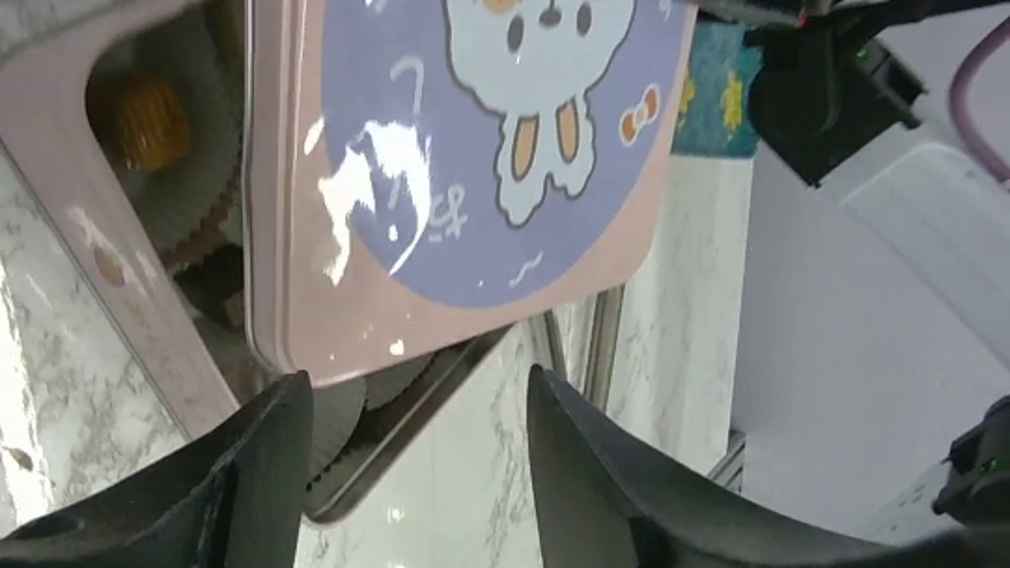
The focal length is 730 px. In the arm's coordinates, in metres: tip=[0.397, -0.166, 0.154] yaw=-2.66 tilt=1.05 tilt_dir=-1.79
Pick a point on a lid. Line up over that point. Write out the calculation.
Lid: pixel (469, 34)
Spot straight below the gripper: (178, 327)
Error right in the image ≈ 0.055 m
Error up in the image ≈ 0.081 m
Image right, in the arm's axes = (cos(yaw), sin(yaw)) = (cos(-2.66), sin(-2.66)) = (-0.886, -0.463)
Image up, in the arm's axes = (-sin(yaw), cos(yaw)) = (0.463, -0.886)
Move = error right × image right + error up × image up = 0.055 × (-0.886, -0.463) + 0.081 × (0.463, -0.886) = (-0.011, -0.097) m
New position = tip + move = (0.397, -0.166) + (-0.011, -0.097) = (0.386, -0.263) m
Length of the move = √((-0.011)² + (-0.097)²) = 0.098 m
Lined up before moving (within 0.02 m)? 0.098 ≥ 0.02, so no
